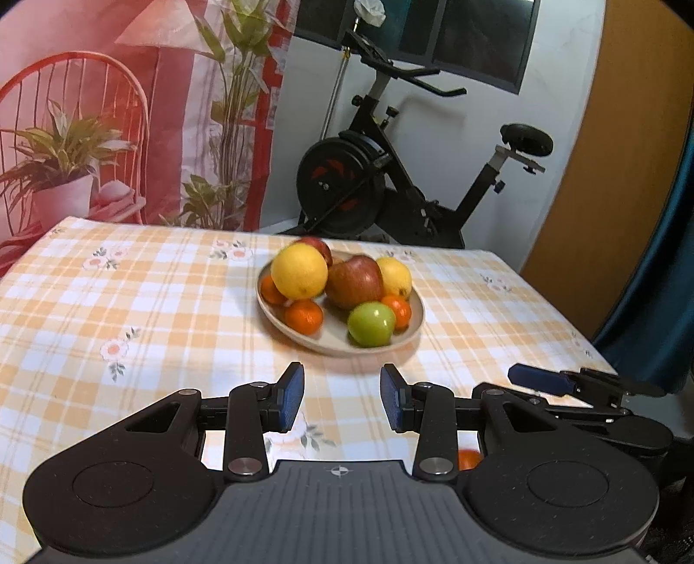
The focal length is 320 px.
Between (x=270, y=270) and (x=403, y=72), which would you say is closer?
(x=270, y=270)

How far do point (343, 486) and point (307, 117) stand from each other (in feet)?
5.577

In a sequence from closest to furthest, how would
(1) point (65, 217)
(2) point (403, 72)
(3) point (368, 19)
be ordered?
(1) point (65, 217)
(2) point (403, 72)
(3) point (368, 19)

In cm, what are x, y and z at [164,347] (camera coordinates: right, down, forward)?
(-16.9, 5.1, 27.8)

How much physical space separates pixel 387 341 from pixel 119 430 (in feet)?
0.923

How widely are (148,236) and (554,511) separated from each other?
21.23 inches

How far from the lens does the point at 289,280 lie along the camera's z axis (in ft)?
1.004

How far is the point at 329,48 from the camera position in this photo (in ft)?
4.314

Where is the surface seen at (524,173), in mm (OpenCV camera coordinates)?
(818, -532, 1197)

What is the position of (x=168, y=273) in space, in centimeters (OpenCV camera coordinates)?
(-21.8, -2.7, 37.4)

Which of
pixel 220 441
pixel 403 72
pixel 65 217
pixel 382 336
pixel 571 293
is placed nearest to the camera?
pixel 220 441

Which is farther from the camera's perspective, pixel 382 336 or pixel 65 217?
pixel 65 217

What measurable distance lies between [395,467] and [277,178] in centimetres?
163.2

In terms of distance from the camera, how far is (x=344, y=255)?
0.454m

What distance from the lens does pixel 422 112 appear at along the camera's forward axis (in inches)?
53.09

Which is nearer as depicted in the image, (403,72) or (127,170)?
(127,170)

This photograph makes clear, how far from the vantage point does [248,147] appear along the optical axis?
35.39 inches

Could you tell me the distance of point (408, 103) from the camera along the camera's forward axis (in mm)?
1364

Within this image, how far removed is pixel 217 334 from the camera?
0.311 meters

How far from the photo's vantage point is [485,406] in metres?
0.088

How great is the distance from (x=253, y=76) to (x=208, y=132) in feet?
0.742

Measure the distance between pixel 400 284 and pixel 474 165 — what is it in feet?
4.021

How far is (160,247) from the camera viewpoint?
417 millimetres
